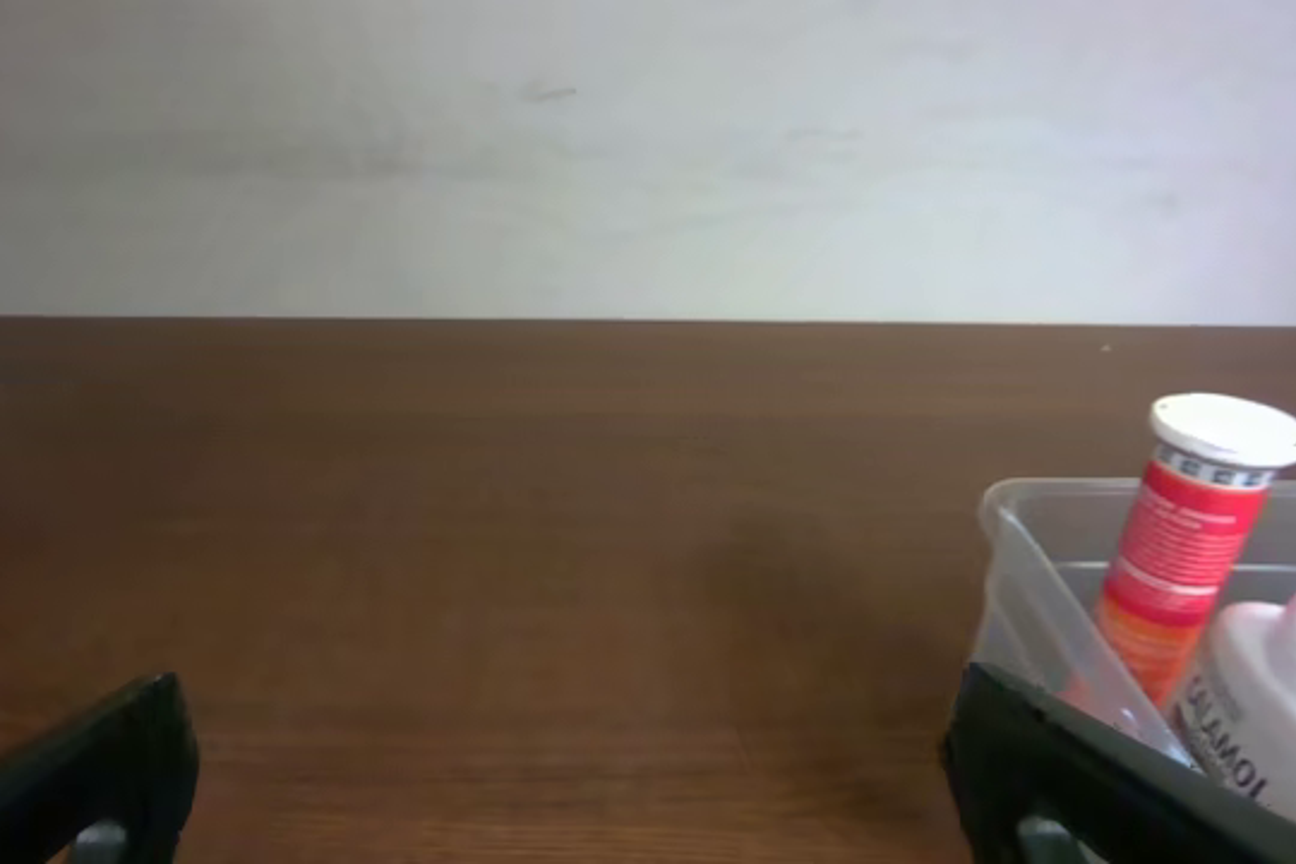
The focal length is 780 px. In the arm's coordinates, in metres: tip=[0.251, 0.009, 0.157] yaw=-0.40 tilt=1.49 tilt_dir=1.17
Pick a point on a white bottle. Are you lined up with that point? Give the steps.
White bottle: pixel (1256, 711)
Where the gripper would land if it went straight down: below the picture
Error right in the picture ≈ 0.167 m
Error up in the picture ≈ 0.064 m
Picture right, in the arm's axes = (cos(yaw), sin(yaw)) = (cos(-0.40), sin(-0.40)) = (0.921, -0.389)
Picture up, in the arm's axes = (-sin(yaw), cos(yaw)) = (0.389, 0.921)
Move = error right × picture right + error up × picture up = 0.167 × (0.921, -0.389) + 0.064 × (0.389, 0.921) = (0.179, -0.006) m
Goal = tip + move = (0.251, 0.009) + (0.179, -0.006) = (0.430, 0.003) m
Length of the move = √(0.179² + (-0.006)²) = 0.179 m
Lined up (within 0.02 m)? 0.179 ≥ 0.02, so no
